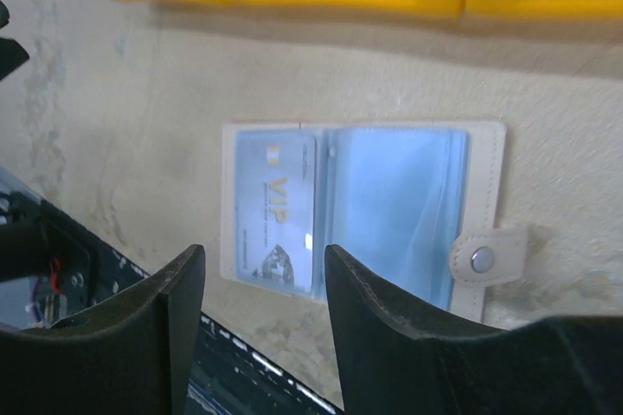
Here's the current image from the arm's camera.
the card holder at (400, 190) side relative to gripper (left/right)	right
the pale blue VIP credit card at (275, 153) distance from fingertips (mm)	91
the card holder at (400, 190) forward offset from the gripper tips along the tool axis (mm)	43
